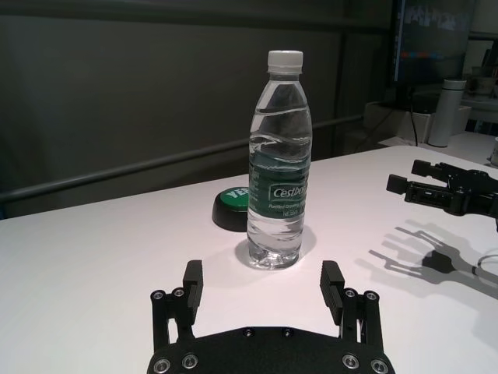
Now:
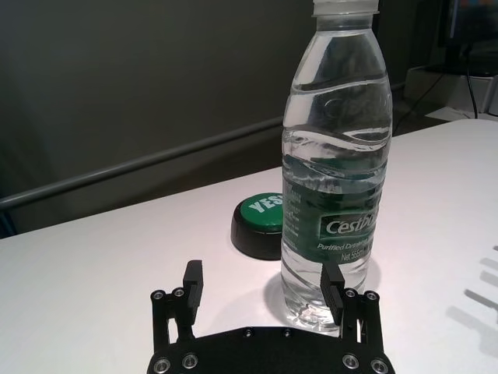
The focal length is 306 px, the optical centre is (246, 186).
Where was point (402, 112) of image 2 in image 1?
[359, 139]
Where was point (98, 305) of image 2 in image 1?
[115, 255]
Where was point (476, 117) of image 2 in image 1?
[416, 145]
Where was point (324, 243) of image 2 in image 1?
[272, 204]
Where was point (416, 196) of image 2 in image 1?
[352, 196]
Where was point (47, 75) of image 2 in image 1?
[58, 87]
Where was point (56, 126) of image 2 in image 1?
[60, 132]
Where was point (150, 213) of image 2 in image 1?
[149, 201]
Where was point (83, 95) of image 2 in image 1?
[86, 106]
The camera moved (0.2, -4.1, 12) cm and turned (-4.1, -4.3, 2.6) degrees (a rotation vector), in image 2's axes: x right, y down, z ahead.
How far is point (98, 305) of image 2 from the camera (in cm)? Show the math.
In image 1: (115, 255)
Lens distortion: small
Corrected for the turn = (115, 255) rotated by (4.1, 4.3, -2.6) degrees = (146, 236)
Disparity in y = 236 - 305 = -69 px
Pixels from centre = 236 - 186 = 50 px
Depth = (focal length * move down - pixels from centre * move ahead) / disparity = (306 * (-4.1) - 50 * 12) / (-69) = (-1254.6 - 600) / (-69) = -1854.6 / (-69) = 26.9 cm
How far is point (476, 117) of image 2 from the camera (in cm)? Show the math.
In image 1: (416, 145)
Lens distortion: small
Corrected for the turn = (416, 145) rotated by (4.1, 4.3, -2.6) degrees = (447, 111)
Disparity in x = 447 - 476 = -29 px
Pixels from centre = 447 - 246 = 201 px
Depth = (focal length * move right - pixels from centre * move ahead) / disparity = (306 * 0.2 - 201 * 12) / (-29) = (61.2 - 2412) / (-29) = -2350.8 / (-29) = 81.1 cm
